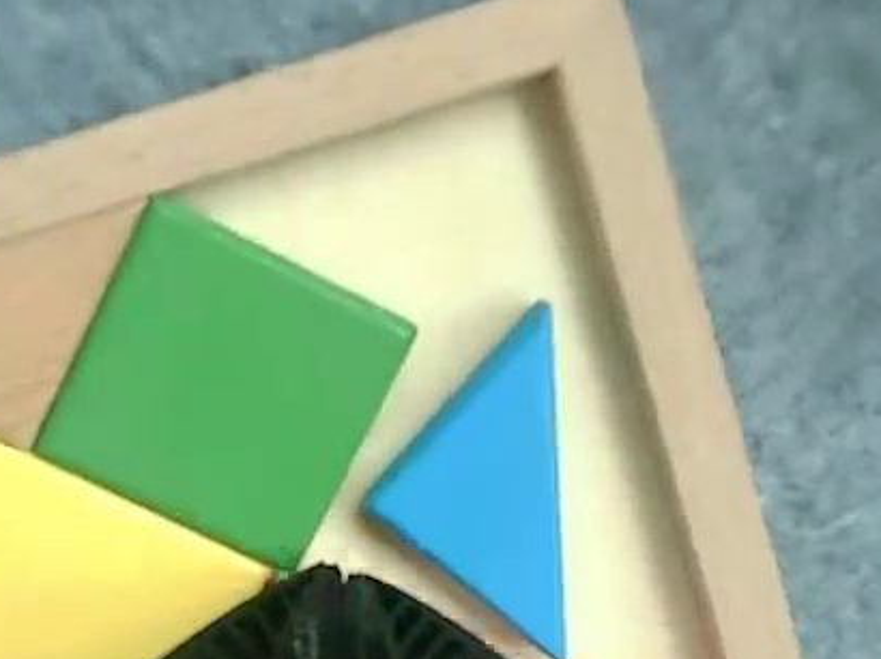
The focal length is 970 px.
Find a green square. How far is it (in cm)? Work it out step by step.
Pixel: (226, 381)
Edges: (92, 321), (355, 452)
Size in pixels = sqrt((355 - 92)^2 + (452 - 321)^2) = 294 px
Physical size: about 3.5 cm
Depth = focal length * physical size / size in pixels = 970 * 3.5 / 294 = 11.5 cm
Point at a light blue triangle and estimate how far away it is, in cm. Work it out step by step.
Pixel: (471, 492)
Edges: (372, 489), (556, 482)
Size in pixels = sqrt((556 - 372)^2 + (489 - 482)^2) = 184 px
Physical size: about 2.3 cm
Depth = focal length * physical size / size in pixels = 970 * 2.3 / 184 = 12.1 cm
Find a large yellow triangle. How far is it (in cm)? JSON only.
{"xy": [18, 584], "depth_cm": 12.0}
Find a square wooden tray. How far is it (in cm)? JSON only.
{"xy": [460, 166], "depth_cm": 12.0}
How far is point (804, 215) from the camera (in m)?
0.128
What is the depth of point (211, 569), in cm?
12.1
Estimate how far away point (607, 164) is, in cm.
11.7
